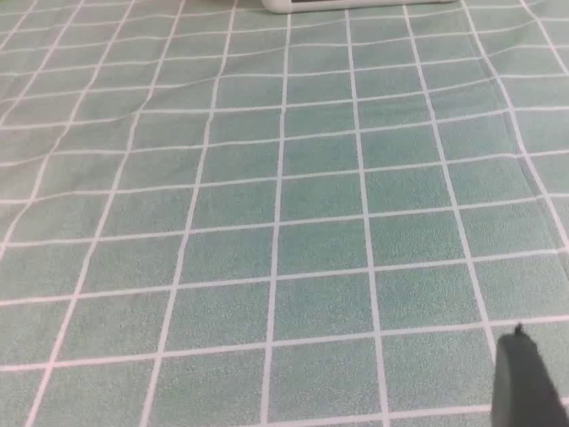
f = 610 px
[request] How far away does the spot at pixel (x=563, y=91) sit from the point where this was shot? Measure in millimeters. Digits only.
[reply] 359
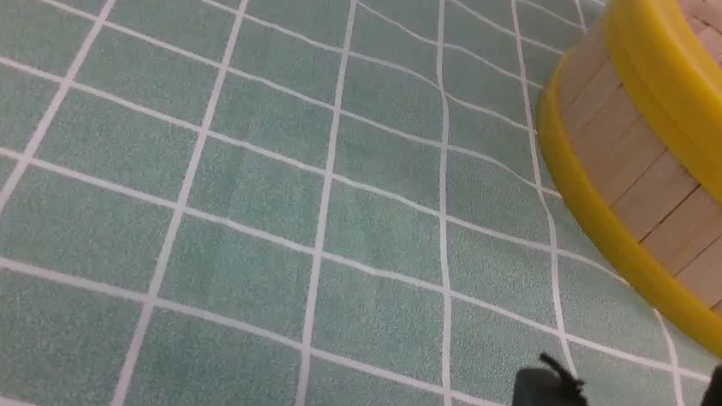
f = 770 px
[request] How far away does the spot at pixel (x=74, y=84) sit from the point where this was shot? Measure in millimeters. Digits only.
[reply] 257
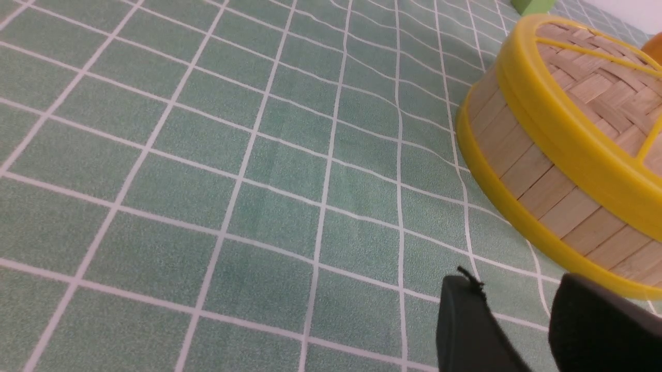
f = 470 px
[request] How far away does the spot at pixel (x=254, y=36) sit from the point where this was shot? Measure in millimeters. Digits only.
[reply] 331
